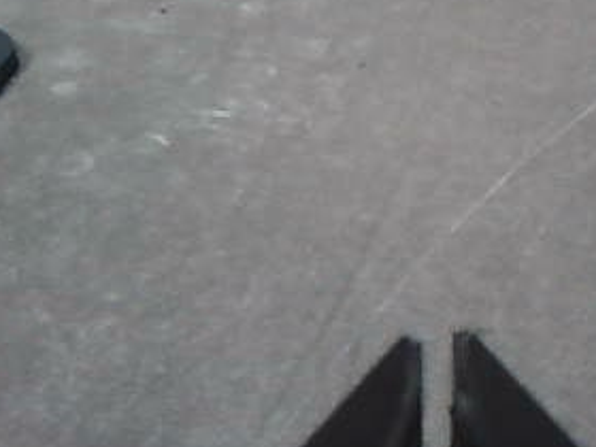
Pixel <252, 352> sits 292 mm from the camera.
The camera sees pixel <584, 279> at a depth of 307 mm.
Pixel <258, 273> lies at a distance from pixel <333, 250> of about 26 mm.
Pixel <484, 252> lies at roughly 320 mm from the camera.
